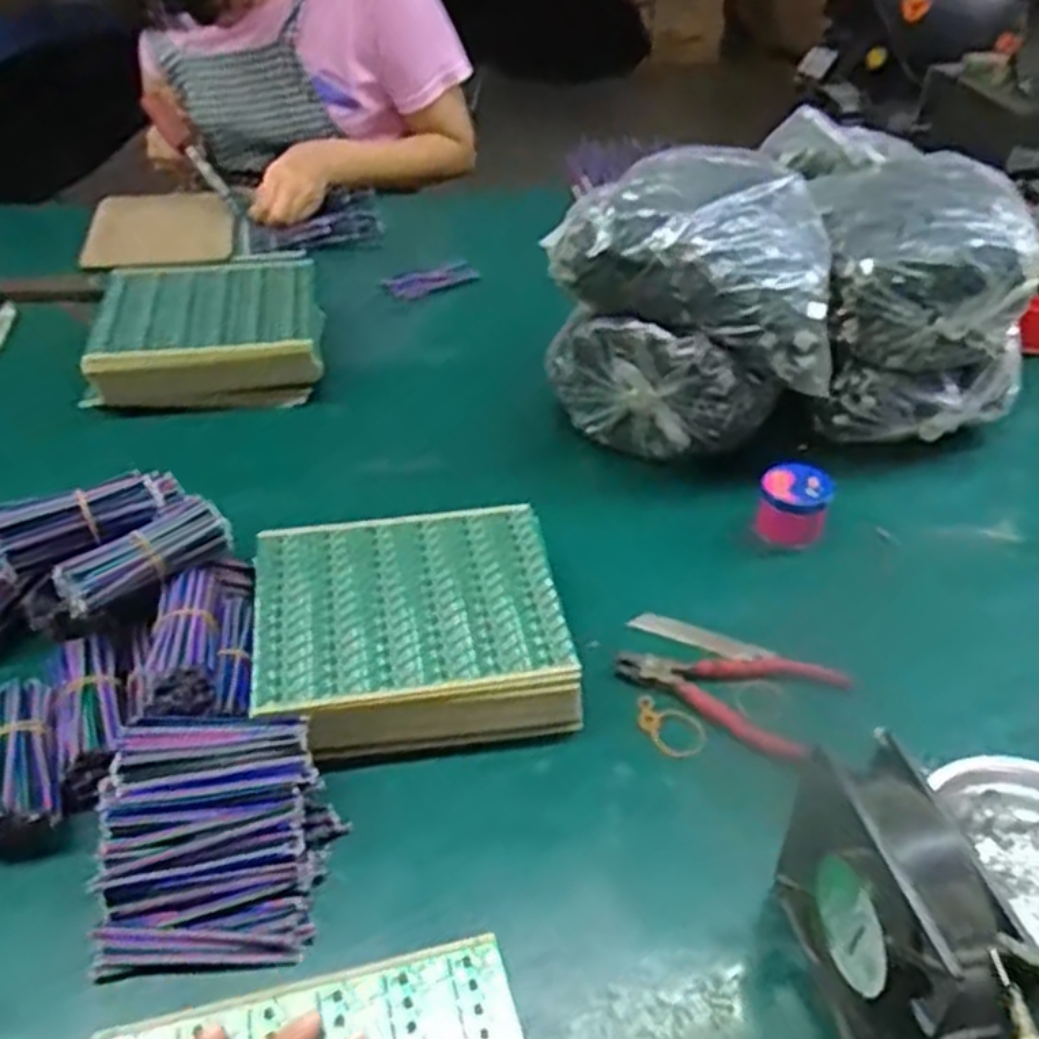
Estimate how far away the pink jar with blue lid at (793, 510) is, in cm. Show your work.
Endpoints: (793, 462), (793, 549)
Actual span ~ 6.7 cm
Apparent span = 549 - 462 = 87 px
Focal length ~ 950 px
Distance = focal length * actual span / apparent span = 950 * 6.7 / 87 = 73.2 cm
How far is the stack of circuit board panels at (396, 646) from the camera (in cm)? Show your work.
Endpoints: (253, 663), (581, 663)
Actual span ~ 22.1 cm
Apparent span = 581 - 253 = 328 px
Distance = focal length * actual span / apparent span = 950 * 22.1 / 328 = 64.0 cm
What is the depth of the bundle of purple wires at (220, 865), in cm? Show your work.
Endpoints: (220, 719), (220, 969)
Actual span ~ 13.4 cm
Apparent span = 969 - 719 = 250 px
Distance = focal length * actual span / apparent span = 950 * 13.4 / 250 = 50.9 cm
